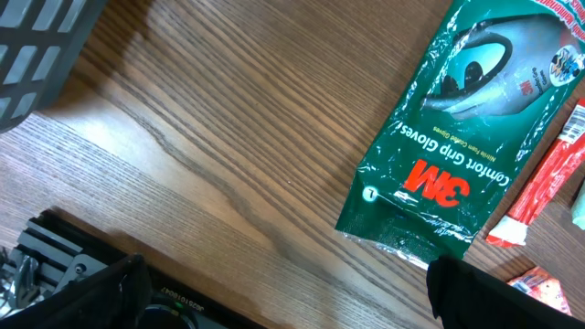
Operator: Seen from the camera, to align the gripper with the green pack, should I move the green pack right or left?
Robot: left
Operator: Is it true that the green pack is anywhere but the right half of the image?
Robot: no
